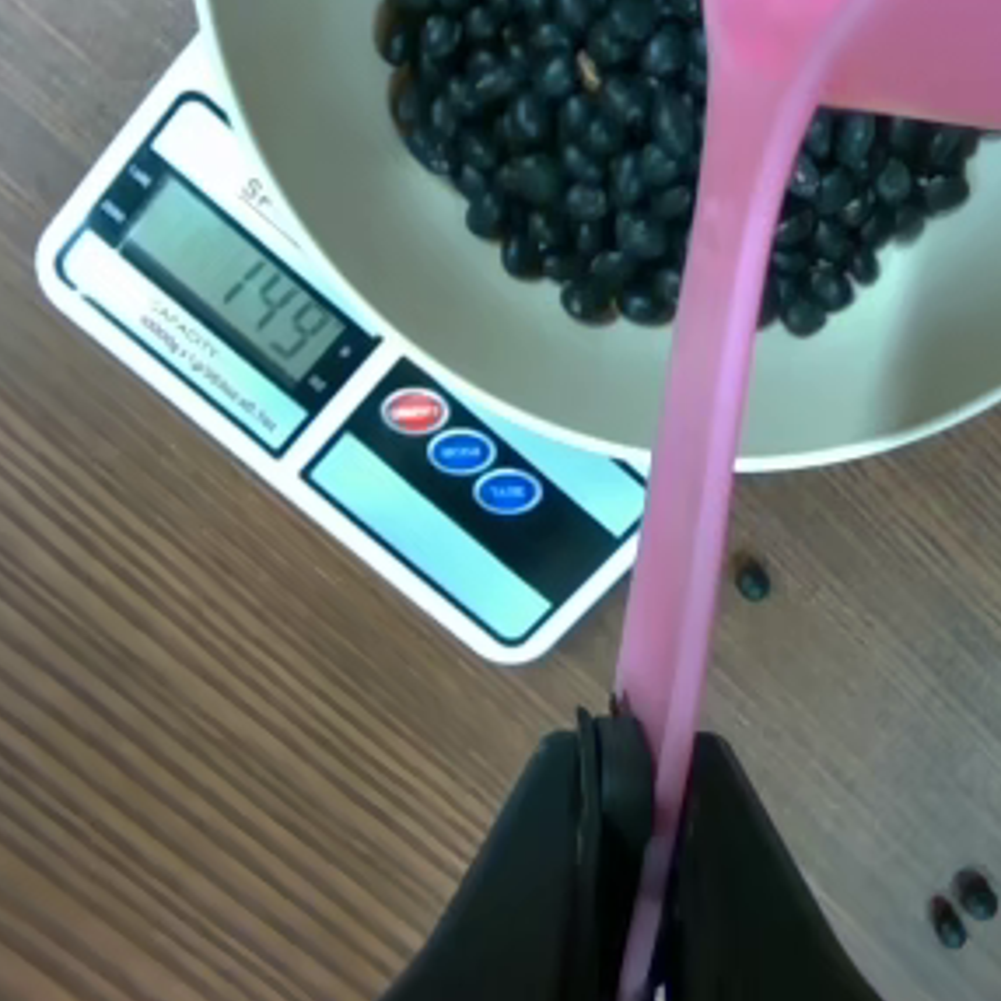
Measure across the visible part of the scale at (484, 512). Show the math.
True size: about 15.1 cm
Edges: (110, 152), (575, 617)
Size in pixels = sqrt((575 - 110)^2 + (617 - 152)^2) = 658 px
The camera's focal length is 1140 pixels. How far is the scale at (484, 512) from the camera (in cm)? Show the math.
Distance from the camera = focal length * true size / size in pixels = 1140 * 15.1 / 658 = 26.2 cm
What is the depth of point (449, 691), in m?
0.297
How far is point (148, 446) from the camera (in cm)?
28.3
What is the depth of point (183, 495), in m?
0.285
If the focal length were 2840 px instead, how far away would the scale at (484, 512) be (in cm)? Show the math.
Distance from the camera = focal length * true size / size in pixels = 2840 * 15.1 / 658 = 65.2 cm
